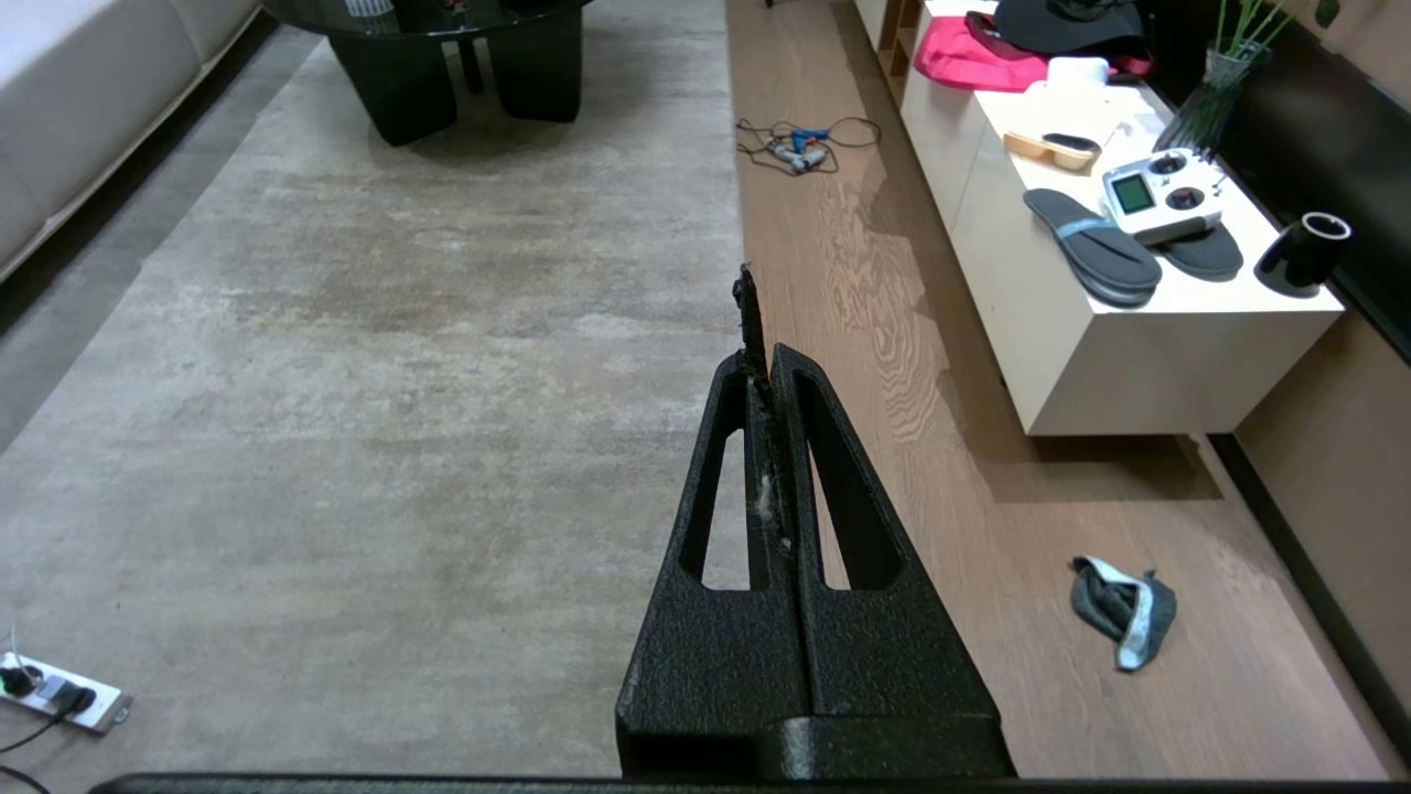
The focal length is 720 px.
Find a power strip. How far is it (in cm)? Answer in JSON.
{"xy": [54, 689], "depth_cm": 103.4}
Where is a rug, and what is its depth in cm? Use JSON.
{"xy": [387, 364], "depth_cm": 148.6}
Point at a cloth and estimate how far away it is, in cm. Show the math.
Location: (1123, 610)
Edges: (1092, 626), (1156, 577)
Size in the image = sqrt((1156 - 1092)**2 + (626 - 577)**2) = 81 px
True size ~ 12.7 cm
Depth = focal length * true size / size in the image = 720 * 12.7 / 81 = 112.9 cm
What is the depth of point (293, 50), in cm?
239.7
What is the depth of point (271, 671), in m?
1.08
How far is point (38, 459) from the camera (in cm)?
132.3
